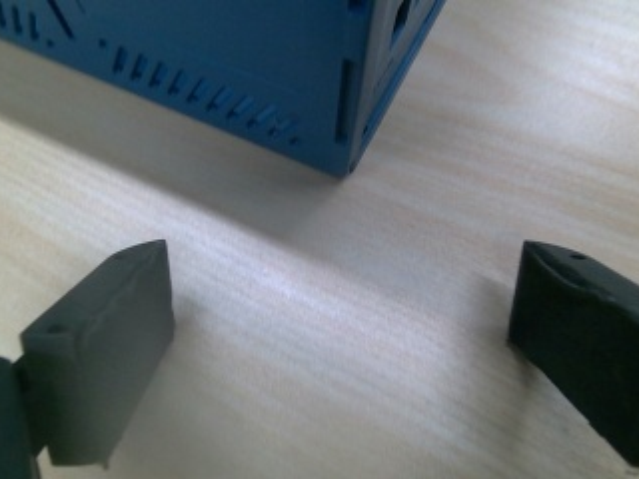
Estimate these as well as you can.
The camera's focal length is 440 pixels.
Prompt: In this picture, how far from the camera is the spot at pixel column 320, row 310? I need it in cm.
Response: 10 cm.

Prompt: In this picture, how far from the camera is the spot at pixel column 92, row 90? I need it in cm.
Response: 13 cm.

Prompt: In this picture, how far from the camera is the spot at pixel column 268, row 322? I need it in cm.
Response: 10 cm.

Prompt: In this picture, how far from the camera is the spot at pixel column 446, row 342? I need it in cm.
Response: 10 cm.

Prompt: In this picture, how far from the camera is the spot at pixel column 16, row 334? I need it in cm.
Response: 10 cm.

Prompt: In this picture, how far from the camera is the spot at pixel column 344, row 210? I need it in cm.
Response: 11 cm.

